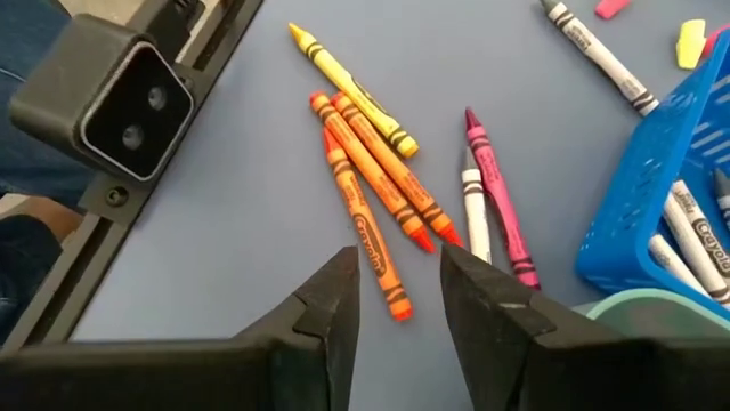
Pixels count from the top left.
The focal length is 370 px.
how far is the blue tray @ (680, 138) in front of gripper along the direction its pointing
(Unit: inches)
about 1.3 inches

Moving forward 1 inch along where it's aimed, does the hand stay short of the orange crayon @ (399, 207)?
yes

For a student exercise: find the displacement, in the gripper frame, from the fingertips to the pink crayon @ (493, 180). (Unit: inches)
right: 1.9 inches, then up: 0.2 inches, then forward: 2.8 inches

gripper axis vs the blue tray: inside 2 inches?
no

